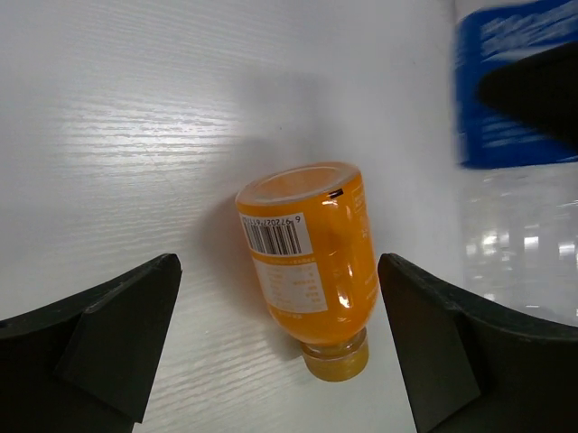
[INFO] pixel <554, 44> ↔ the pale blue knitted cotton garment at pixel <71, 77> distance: Not found
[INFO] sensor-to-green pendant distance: No green pendant in this image
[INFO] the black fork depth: No black fork visible
